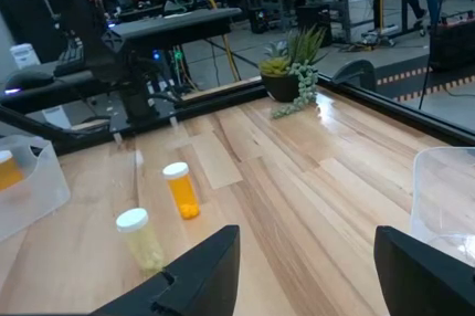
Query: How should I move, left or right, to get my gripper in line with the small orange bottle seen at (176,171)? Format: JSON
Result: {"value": "left"}
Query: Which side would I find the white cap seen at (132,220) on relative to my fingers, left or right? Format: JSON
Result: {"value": "left"}
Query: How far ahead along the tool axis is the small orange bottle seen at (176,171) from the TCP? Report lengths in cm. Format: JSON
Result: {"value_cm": 25.7}
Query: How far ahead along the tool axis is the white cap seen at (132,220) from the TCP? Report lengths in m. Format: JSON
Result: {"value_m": 0.175}
